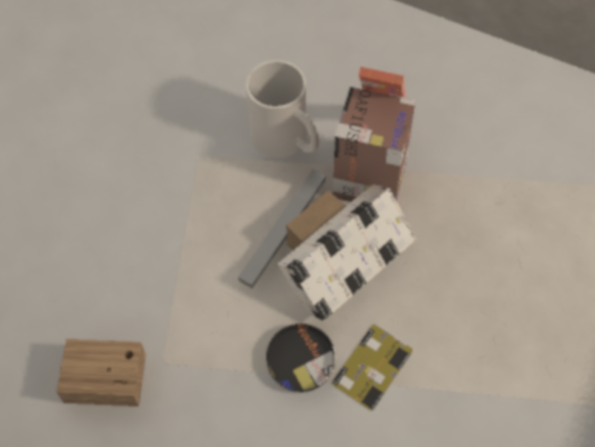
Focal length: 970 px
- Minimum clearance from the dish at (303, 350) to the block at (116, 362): 13.5 centimetres
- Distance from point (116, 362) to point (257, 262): 19.9 centimetres
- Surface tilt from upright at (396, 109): 90 degrees
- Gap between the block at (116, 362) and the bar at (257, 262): 13.4 centimetres
